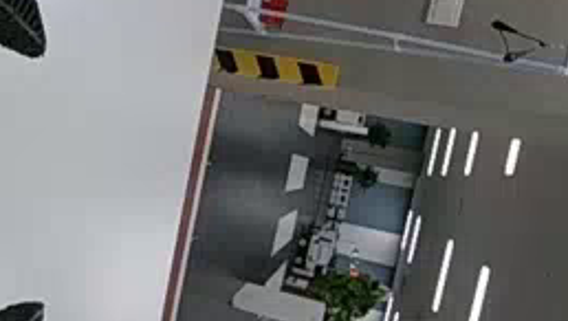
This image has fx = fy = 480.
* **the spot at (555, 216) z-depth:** 4.4 meters
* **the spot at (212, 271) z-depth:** 3.9 meters
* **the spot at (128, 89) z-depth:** 0.4 meters
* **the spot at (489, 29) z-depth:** 1.9 meters
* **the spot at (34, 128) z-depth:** 0.3 meters
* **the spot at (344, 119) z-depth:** 9.0 meters
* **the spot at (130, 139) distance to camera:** 0.4 meters
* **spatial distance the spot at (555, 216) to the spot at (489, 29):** 3.1 meters
